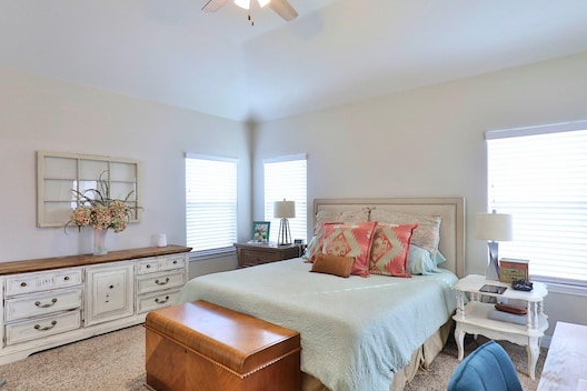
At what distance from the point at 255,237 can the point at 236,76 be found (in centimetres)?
226

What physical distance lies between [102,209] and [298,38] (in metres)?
2.78

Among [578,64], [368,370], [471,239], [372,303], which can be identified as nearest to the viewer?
[368,370]

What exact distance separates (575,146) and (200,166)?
4.36 meters

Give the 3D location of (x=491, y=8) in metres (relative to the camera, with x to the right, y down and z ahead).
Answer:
(1.65, -1.55, 2.84)

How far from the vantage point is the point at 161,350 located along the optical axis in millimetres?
2618

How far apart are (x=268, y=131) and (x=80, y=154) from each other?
2.51m

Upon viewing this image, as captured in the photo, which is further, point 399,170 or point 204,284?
point 399,170

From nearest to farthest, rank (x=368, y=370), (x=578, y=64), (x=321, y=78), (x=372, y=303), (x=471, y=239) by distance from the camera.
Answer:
(x=368, y=370)
(x=372, y=303)
(x=578, y=64)
(x=471, y=239)
(x=321, y=78)

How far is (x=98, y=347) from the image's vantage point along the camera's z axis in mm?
3490

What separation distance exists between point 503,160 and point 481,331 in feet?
5.35

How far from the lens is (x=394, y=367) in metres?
2.20

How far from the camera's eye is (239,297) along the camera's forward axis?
108 inches

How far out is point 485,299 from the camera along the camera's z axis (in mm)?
3362

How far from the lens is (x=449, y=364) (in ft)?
9.54

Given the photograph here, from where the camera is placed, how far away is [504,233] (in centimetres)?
289

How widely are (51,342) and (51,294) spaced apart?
17.3 inches

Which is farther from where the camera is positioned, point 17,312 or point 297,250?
point 297,250

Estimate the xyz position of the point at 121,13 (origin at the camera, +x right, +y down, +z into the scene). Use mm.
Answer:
(-1628, -1735, 3501)

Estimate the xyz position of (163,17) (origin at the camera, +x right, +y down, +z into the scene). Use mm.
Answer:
(-1297, -1802, 3675)

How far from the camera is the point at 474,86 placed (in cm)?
351

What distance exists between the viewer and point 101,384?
2.82 metres

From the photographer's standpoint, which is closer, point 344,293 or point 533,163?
point 344,293
